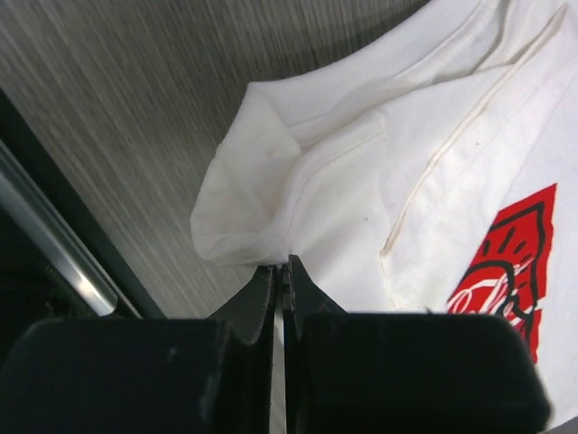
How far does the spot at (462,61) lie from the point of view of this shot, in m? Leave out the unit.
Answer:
0.198
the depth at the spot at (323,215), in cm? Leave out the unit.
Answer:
20.5
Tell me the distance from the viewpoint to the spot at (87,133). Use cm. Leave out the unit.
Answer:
16.1
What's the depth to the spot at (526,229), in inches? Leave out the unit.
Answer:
11.2
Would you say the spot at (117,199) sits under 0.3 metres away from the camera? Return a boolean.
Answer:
true
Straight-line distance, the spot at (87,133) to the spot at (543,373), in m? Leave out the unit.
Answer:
0.537
